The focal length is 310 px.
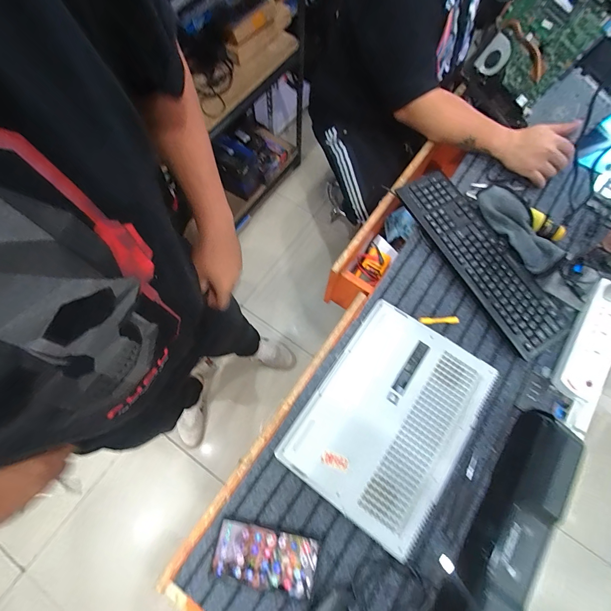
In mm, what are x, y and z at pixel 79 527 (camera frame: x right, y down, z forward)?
(-880, 866, 1204)

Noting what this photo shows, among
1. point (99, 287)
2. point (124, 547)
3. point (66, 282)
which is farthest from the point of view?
point (124, 547)

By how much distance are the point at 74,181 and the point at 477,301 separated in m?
0.670

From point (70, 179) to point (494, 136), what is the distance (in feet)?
2.793

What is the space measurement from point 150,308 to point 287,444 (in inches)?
14.11

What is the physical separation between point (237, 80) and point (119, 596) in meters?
1.908

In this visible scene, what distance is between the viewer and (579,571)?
1229 mm

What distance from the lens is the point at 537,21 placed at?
0.694 meters

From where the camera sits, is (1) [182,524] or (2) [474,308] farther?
(1) [182,524]

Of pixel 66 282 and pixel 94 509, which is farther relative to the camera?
pixel 94 509

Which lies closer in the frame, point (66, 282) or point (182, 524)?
point (66, 282)

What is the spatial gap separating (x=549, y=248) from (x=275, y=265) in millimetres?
1119

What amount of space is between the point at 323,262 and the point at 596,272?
1061mm

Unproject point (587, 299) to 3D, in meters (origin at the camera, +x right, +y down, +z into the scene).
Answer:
(0.579, -0.012, 0.634)

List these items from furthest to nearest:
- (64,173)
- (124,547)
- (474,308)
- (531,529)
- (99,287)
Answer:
(124,547), (474,308), (531,529), (99,287), (64,173)

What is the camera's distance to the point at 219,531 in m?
0.504

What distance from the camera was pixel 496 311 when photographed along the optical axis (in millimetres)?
621

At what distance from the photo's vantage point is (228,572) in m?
0.483

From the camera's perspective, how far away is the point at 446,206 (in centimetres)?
70.6

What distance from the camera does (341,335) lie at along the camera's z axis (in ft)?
2.056

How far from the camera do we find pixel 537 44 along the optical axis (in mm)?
707

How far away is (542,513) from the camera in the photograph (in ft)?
1.509

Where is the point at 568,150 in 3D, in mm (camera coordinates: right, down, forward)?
(563, -332, 661)
